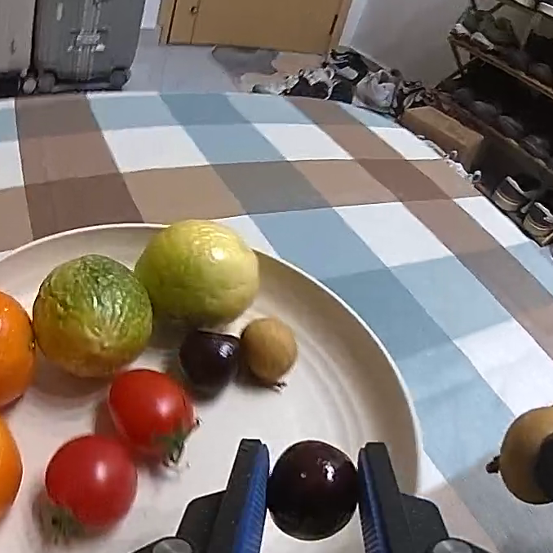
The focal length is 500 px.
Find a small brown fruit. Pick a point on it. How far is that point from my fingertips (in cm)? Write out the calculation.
Where the fingertips would meet: pixel (311, 455), depth: about 13.1 cm
Small brown fruit: pixel (267, 349), depth: about 20.2 cm
Forward = object depth - fingertip depth = 20.2 - 13.1 = 7.1 cm
Right of the fingertips: about -1.8 cm
Down from the fingertips: about -2.5 cm
Straight-line distance = sqrt(forward^2 + right^2 + down^2) = sqrt(7.1^2 + (-1.8)^2 + (-2.5)^2) = 7.7 cm
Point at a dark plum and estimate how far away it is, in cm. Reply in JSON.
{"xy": [314, 488], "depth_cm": 11.3}
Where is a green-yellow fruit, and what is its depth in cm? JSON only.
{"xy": [93, 316], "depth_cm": 16.1}
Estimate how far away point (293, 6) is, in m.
2.040
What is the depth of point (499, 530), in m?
0.196
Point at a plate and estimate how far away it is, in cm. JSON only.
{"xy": [373, 376], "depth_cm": 21.2}
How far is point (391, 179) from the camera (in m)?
0.402
